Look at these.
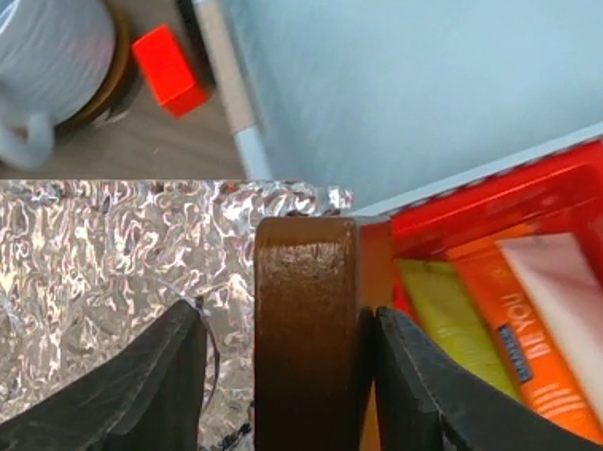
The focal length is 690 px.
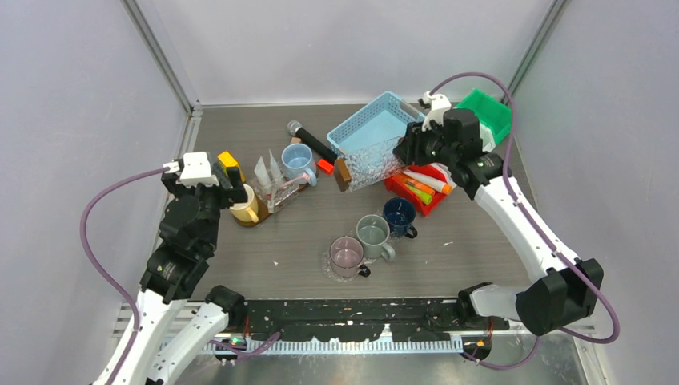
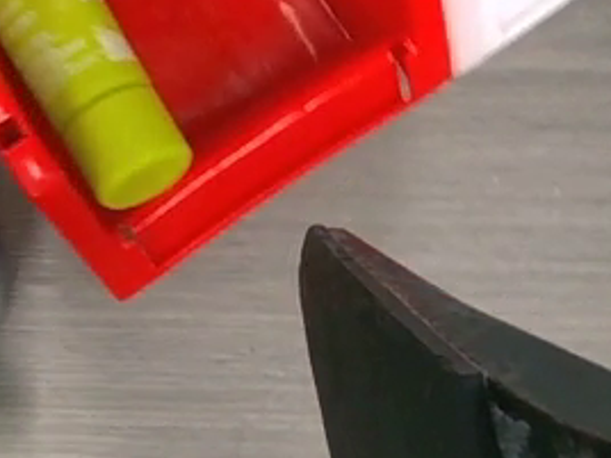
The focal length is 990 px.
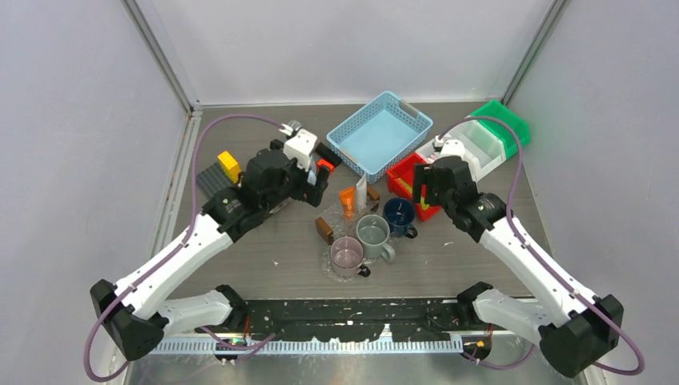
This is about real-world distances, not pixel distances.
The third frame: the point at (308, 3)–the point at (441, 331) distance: 232 mm
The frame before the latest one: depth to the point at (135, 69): 265 mm
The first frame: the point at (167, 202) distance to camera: 147 mm
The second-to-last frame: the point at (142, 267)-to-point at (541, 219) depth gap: 65 mm
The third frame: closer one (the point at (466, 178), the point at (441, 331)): The point at (441, 331)
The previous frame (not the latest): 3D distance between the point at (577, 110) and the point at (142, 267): 156 mm
